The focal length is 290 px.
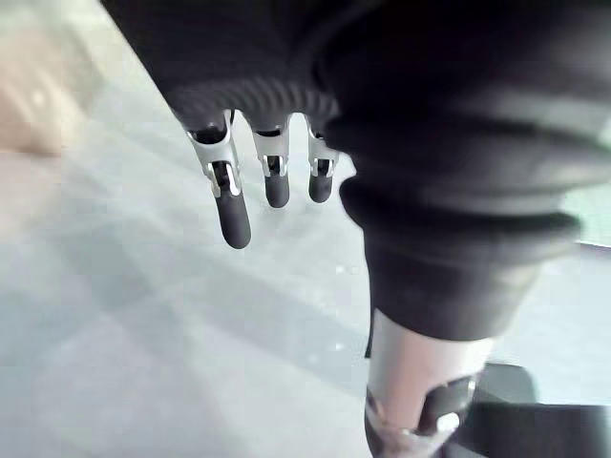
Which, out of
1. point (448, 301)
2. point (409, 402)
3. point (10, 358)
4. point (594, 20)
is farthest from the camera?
point (10, 358)

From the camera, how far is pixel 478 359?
0.224ft

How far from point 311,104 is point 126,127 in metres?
0.142

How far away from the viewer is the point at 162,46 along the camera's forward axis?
0.219 feet

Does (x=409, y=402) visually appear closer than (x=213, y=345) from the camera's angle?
Yes

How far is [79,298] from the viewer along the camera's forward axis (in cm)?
13.0

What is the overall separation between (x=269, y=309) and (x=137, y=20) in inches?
4.42

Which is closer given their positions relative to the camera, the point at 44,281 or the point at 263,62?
the point at 263,62

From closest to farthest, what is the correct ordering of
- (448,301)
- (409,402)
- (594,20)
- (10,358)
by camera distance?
(594,20)
(448,301)
(409,402)
(10,358)

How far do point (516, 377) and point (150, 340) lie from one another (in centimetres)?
16.1

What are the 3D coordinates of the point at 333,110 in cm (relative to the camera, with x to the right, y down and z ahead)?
(0.5, -3.0, 6.7)

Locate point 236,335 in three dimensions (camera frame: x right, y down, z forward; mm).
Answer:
(-35, 45, 132)

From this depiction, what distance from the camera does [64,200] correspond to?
0.143 meters

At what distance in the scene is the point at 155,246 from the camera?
0.142 metres

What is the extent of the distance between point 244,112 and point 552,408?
15.2 cm

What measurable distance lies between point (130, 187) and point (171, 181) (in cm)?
2.0

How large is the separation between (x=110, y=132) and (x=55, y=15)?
5.4cm

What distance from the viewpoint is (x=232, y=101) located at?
8.2 cm

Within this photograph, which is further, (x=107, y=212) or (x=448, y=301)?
(x=107, y=212)

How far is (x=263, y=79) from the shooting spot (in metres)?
0.070

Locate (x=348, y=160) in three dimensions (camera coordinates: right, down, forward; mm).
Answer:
(21, -46, 173)

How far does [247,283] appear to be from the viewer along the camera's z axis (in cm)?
14.0

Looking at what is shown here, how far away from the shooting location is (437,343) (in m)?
0.065
